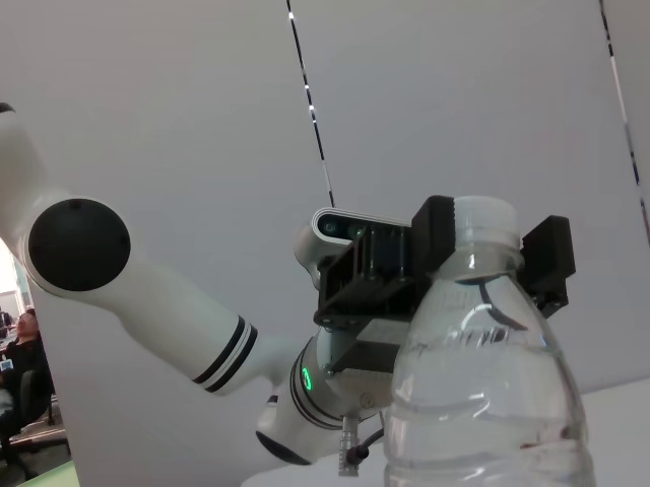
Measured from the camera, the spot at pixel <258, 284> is 32 in away.
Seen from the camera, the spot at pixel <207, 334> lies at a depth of 19 in.
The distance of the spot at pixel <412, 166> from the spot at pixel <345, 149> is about 4 in.
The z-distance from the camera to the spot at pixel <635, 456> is 25 in.
